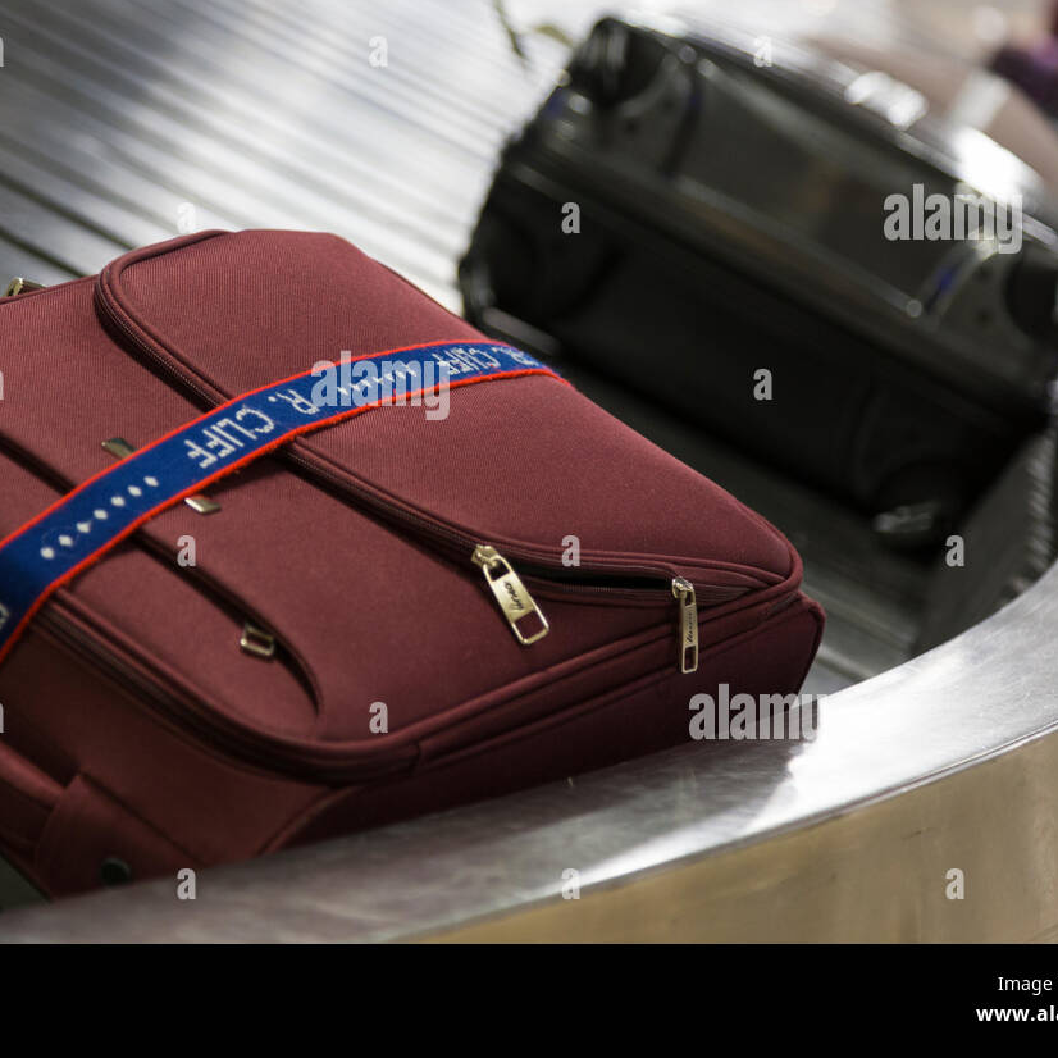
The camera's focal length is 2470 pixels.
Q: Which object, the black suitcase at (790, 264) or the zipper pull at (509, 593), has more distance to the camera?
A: The black suitcase.
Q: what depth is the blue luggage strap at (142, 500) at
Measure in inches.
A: It's 43.2in away.
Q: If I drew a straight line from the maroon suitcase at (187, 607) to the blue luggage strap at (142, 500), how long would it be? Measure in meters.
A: Estimated: 0.063m.
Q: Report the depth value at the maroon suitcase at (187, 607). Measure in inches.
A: It's about 41.8in away.
